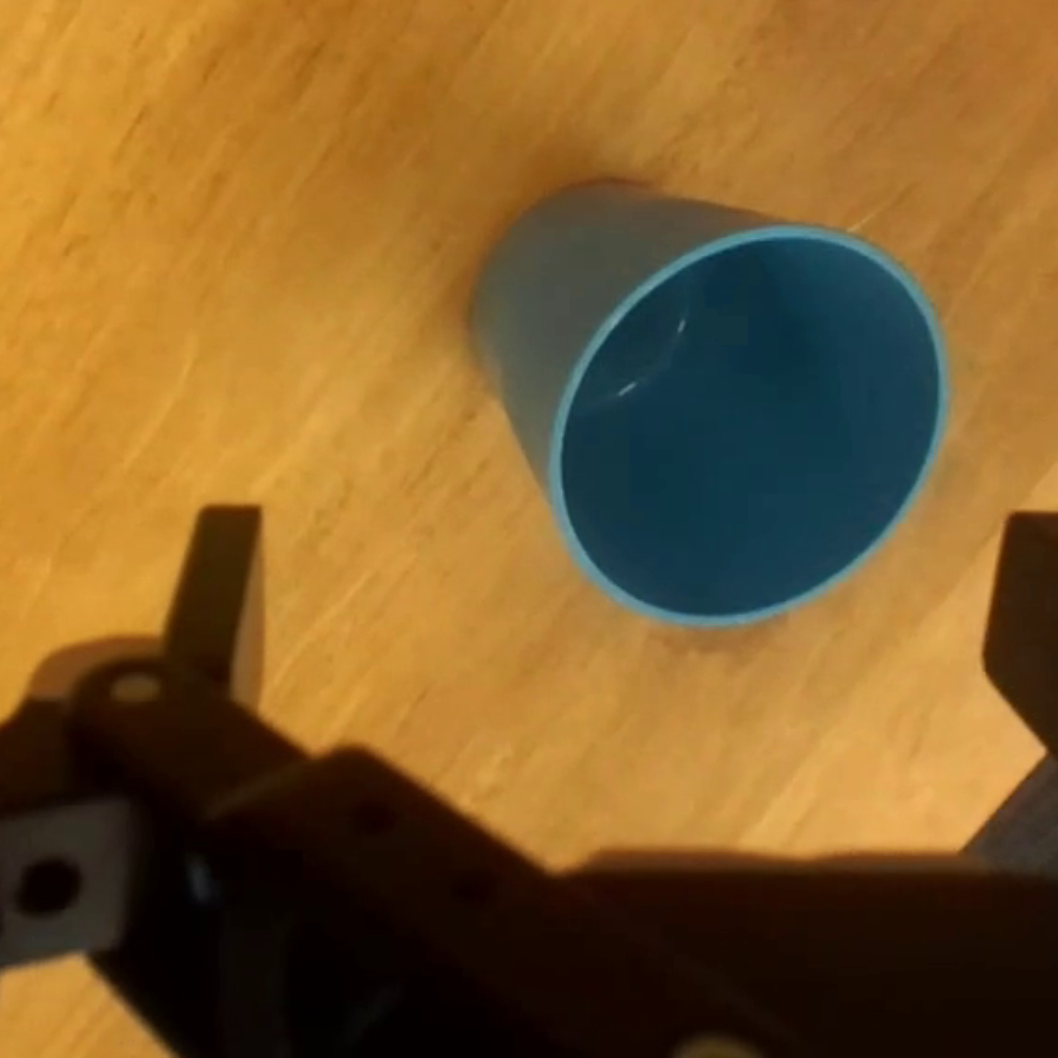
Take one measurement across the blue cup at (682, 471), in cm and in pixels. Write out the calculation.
Physical size ≈ 7.7 cm
Opposite edges: (650, 612), (742, 212)
Size in pixels = √((742 − 650)² + (612 − 212)²) = 410 px
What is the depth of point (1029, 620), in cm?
15.2
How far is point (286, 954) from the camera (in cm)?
9.8
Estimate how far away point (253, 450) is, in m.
0.318
